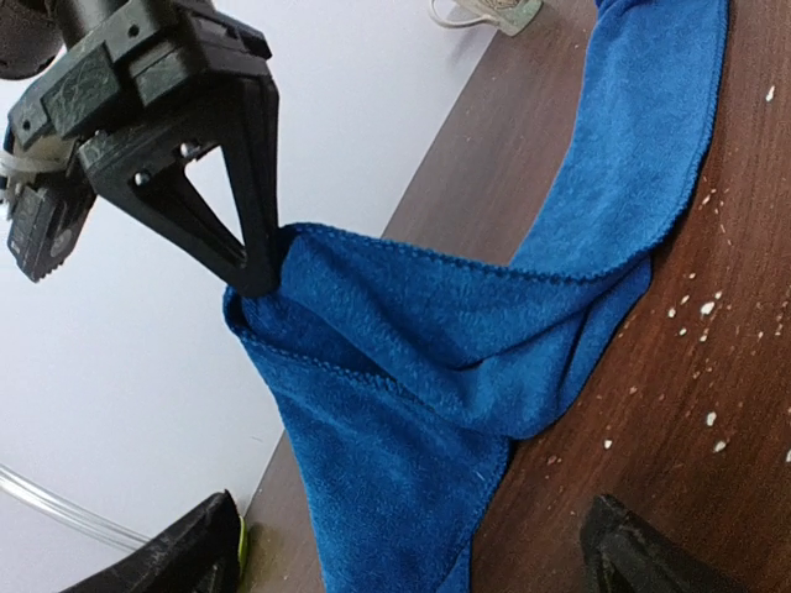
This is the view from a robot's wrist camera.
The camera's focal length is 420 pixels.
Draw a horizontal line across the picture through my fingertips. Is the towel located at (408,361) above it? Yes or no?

Yes.

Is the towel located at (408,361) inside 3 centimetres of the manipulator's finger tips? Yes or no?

No.

